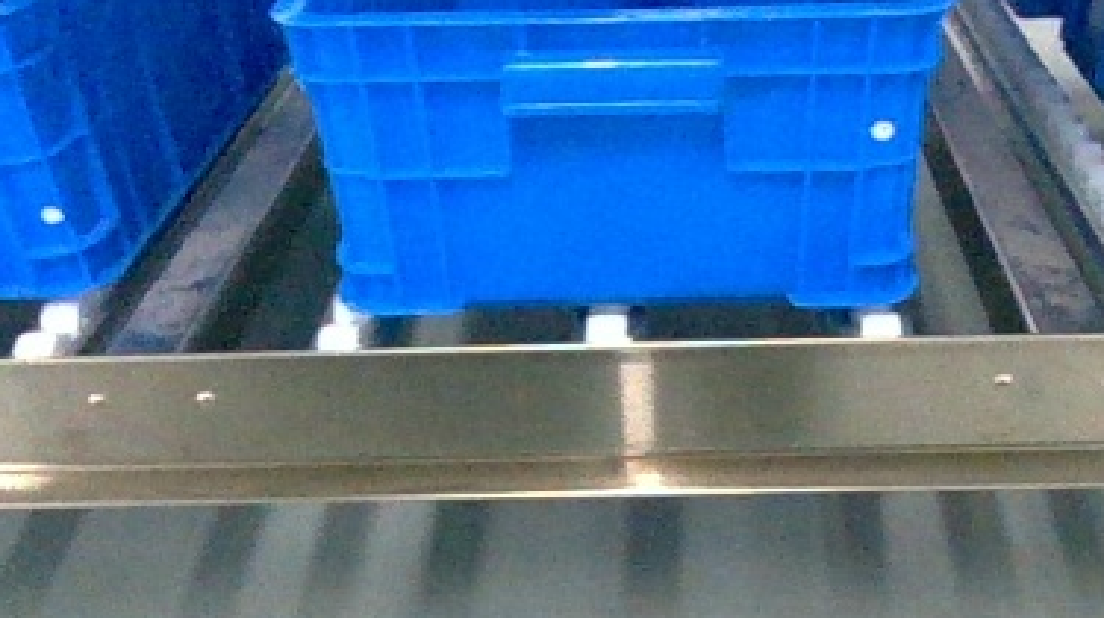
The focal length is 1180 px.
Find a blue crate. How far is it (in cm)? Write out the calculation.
Pixel: (613, 69)
Edge pixels: (302, 78), (932, 66)
Size in pixels = sqrt((932 - 302)^2 + (78 - 66)^2) = 630 px
Actual size ≈ 30.1 cm
Depth = focal length * actual size / size in pixels = 1180 * 30.1 / 630 = 56.4 cm
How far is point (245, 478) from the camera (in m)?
0.64
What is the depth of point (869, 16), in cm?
54.1
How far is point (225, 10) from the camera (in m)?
0.87
